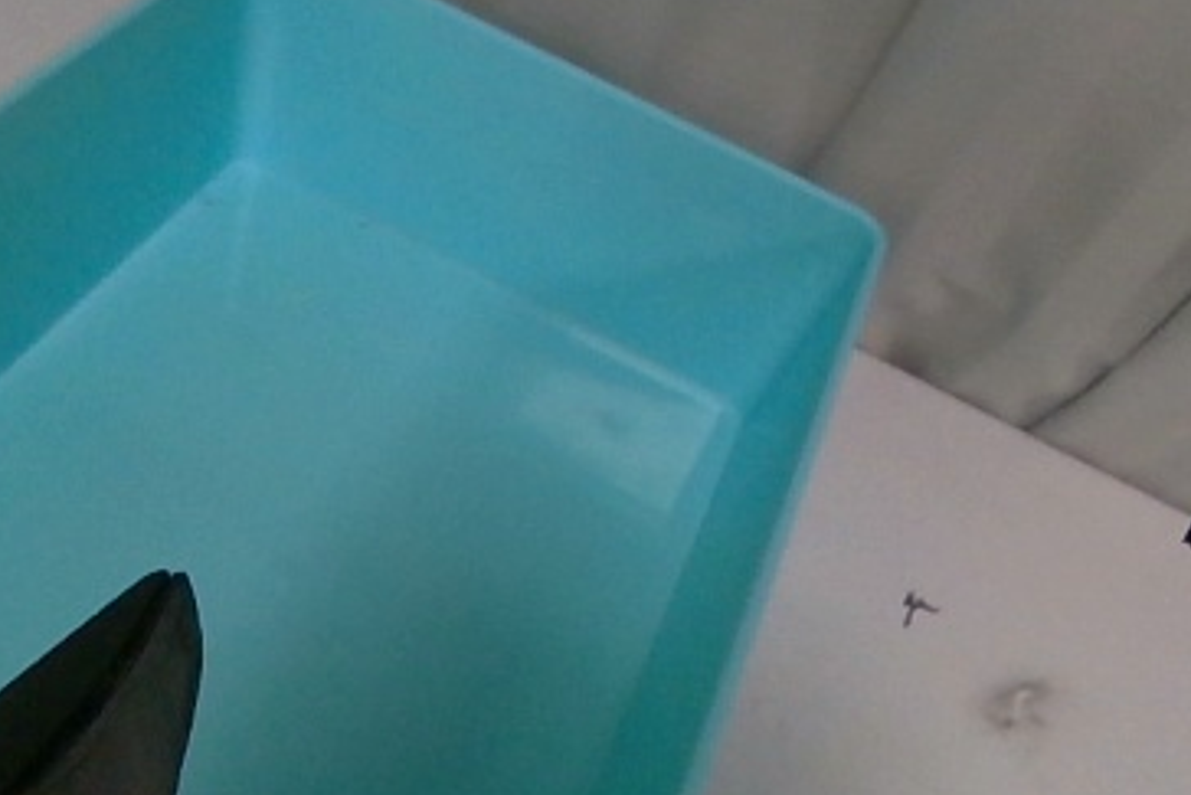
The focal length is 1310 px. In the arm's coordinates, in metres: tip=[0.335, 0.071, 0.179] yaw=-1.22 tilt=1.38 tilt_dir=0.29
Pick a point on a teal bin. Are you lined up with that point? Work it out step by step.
Teal bin: pixel (826, 250)
Spot straight below the gripper: below the image
Error right in the image ~ 0.124 m
Error up in the image ~ 0.268 m
Image right, in the arm's axes = (cos(yaw), sin(yaw)) = (cos(-1.22), sin(-1.22)) = (0.344, -0.939)
Image up, in the arm's axes = (-sin(yaw), cos(yaw)) = (0.939, 0.344)
Move = error right * image right + error up * image up = 0.124 * (0.344, -0.939) + 0.268 * (0.939, 0.344) = (0.294, -0.024) m
Target = tip + move = (0.335, 0.071) + (0.294, -0.024) = (0.629, 0.047) m
Distance to move = sqrt(0.294**2 + (-0.024)**2) = 0.295 m
Lined up (within 0.02 m)? 0.295 >= 0.02, so no
